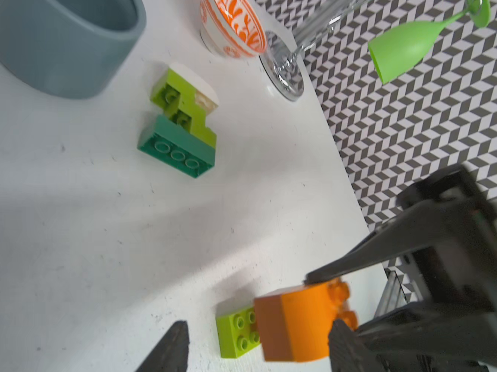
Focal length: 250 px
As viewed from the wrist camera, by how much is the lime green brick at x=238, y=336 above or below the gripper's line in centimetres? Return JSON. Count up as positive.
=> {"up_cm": -11.8}
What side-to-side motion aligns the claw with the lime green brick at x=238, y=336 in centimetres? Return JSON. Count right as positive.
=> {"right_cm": -0.8}
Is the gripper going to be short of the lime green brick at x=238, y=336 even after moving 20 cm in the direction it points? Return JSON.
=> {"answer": false}
